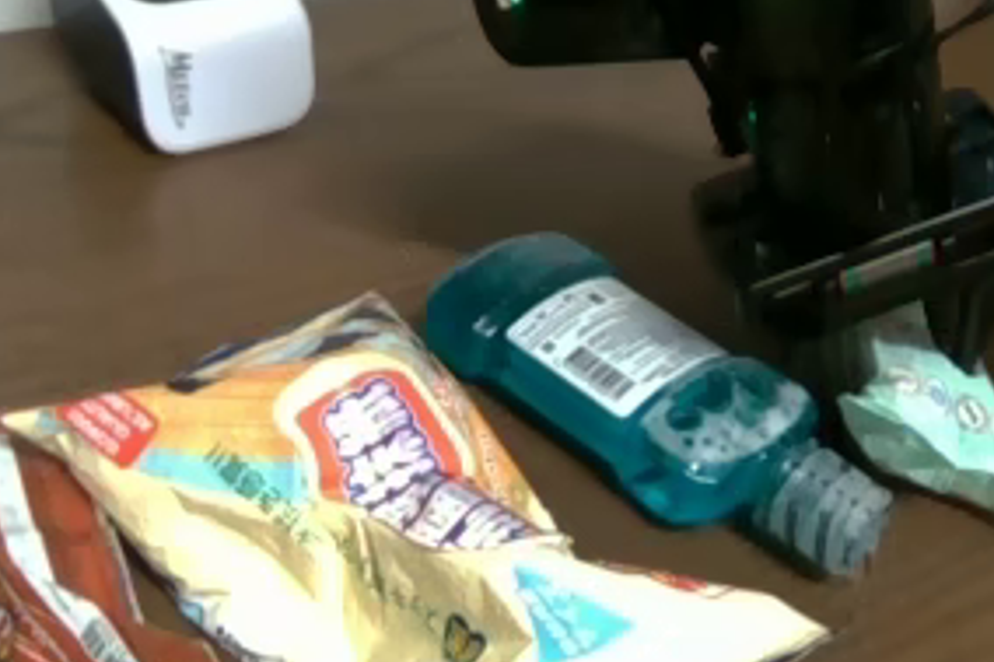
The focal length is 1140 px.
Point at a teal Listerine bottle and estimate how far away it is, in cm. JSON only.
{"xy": [677, 411], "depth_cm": 36.6}
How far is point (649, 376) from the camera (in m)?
0.374
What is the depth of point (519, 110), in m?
0.608
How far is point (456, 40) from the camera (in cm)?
66.8
